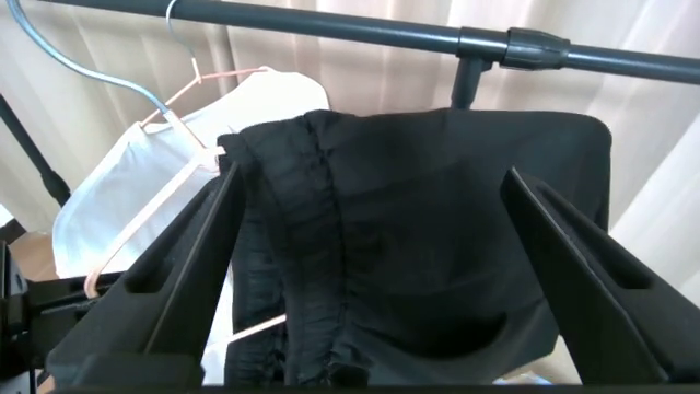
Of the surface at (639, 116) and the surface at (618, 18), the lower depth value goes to the surface at (618, 18).
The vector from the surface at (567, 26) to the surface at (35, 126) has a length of 1282 mm.
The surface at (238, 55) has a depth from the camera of 641 mm.
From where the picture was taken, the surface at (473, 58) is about 316 mm away.
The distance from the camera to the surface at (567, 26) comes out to 485 mm.
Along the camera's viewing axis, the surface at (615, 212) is 663 mm out.
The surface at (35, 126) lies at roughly 988 mm from the camera.
